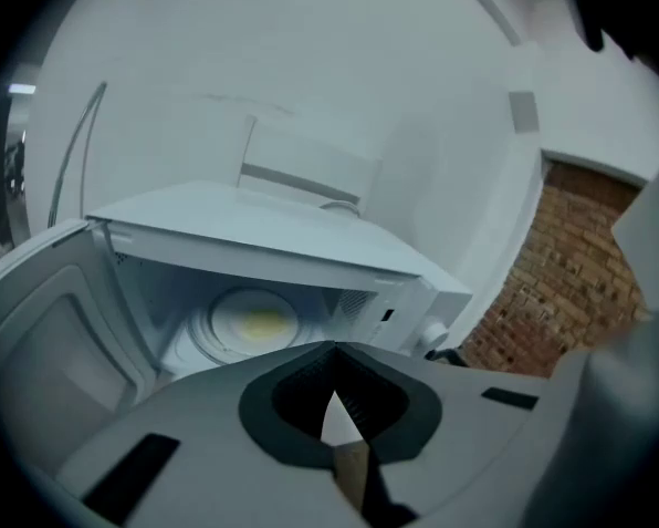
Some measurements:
**distance from camera to the spot at x=200, y=237 (inches)? No need to be exact. Reply in plain English.**
Somewhere near 4 inches.

**distance from camera to the white plate @ x=254, y=323 (inches)? No need to be exact. Reply in plain English.**
Its depth is about 11 inches.

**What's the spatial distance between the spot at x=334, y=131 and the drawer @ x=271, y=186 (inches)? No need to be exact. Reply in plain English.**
I can't find the drawer in this picture.

